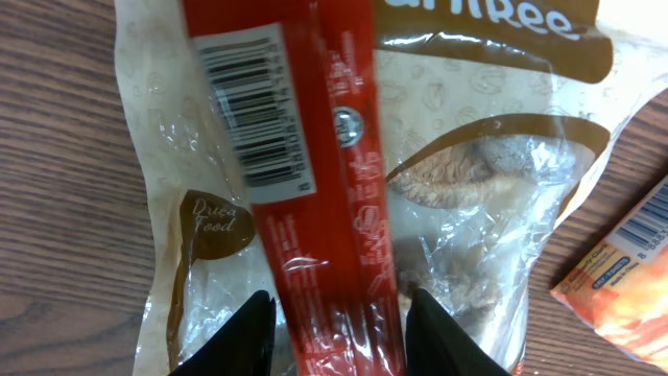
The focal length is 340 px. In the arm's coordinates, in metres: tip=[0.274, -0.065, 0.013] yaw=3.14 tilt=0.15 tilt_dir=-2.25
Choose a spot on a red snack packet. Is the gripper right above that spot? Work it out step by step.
Red snack packet: pixel (324, 228)
Going straight down, the gripper lands at: (331, 309)
Gap right in the picture ≈ -0.002 m
Gap up in the picture ≈ 0.033 m
Picture right, in the arm's axes = (cos(yaw), sin(yaw)) = (cos(3.14), sin(3.14)) = (-1.000, 0.002)
Picture up, in the arm's axes = (-sin(yaw), cos(yaw)) = (-0.002, -1.000)
Move = gap right * picture right + gap up * picture up = -0.002 * (-1.000, 0.002) + 0.033 * (-0.002, -1.000) = (0.002, -0.033) m
Target = tip + move = (0.274, -0.065) + (0.002, -0.033) = (0.276, -0.098) m
Length of the move = sqrt(0.002^2 + (-0.033)^2) = 0.033 m
Lined up (within 0.02 m)? 0.033 >= 0.02, so no
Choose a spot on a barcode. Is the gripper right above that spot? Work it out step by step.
Barcode: pixel (242, 55)
Going straight down, the gripper lands at: (331, 309)
Gap right in the picture ≈ -0.016 m
Gap up in the picture ≈ 0.066 m
Picture right, in the arm's axes = (cos(yaw), sin(yaw)) = (cos(3.14), sin(3.14)) = (-1.000, 0.002)
Picture up, in the arm's axes = (-sin(yaw), cos(yaw)) = (-0.002, -1.000)
Move = gap right * picture right + gap up * picture up = -0.016 * (-1.000, 0.002) + 0.066 * (-0.002, -1.000) = (0.016, -0.066) m
Target = tip + move = (0.274, -0.065) + (0.016, -0.066) = (0.290, -0.131) m
Length of the move = sqrt(0.016^2 + (-0.066)^2) = 0.068 m
Lined up (within 0.02 m)? 0.068 >= 0.02, so no
